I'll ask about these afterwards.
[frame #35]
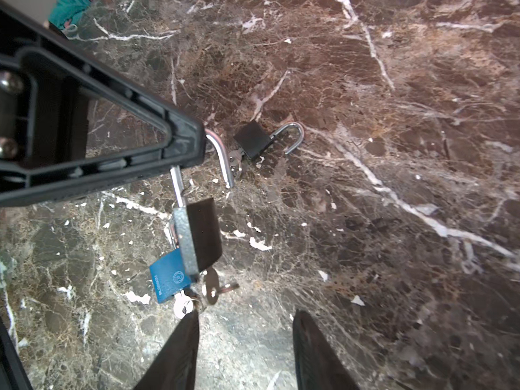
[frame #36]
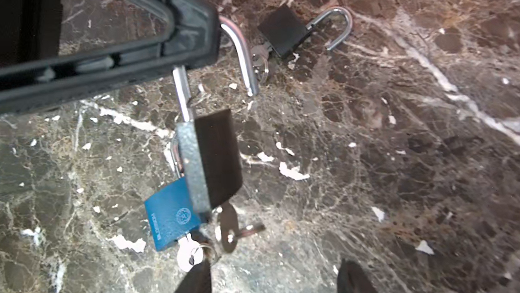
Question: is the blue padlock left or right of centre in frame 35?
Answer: Left

